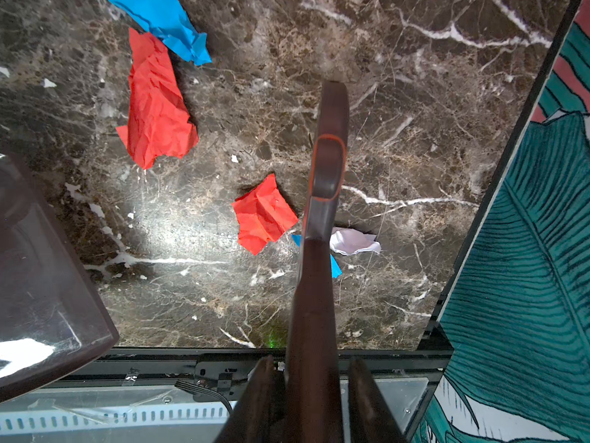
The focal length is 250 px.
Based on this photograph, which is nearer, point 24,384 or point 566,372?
point 24,384

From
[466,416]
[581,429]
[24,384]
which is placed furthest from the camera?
[466,416]

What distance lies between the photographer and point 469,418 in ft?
1.193

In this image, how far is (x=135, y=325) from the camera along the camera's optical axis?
0.971ft

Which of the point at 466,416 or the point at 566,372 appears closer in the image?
the point at 566,372

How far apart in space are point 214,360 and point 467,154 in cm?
39.8

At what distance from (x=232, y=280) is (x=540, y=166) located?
1.396 ft

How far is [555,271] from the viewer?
0.929ft

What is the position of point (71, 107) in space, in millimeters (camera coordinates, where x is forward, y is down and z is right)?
(222, -88, -185)

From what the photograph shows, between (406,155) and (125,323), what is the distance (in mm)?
369

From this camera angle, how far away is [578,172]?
27.8cm

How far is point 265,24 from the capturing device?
221mm

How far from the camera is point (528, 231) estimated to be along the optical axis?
1.046 feet

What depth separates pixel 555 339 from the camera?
27.3cm

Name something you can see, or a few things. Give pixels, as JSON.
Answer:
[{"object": "slim brown brush", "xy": [325, 172]}]

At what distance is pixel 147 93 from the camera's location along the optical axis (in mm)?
213

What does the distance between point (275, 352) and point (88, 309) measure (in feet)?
0.710

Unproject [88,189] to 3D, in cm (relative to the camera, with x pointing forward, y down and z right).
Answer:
(24.3, -2.7, -19.1)
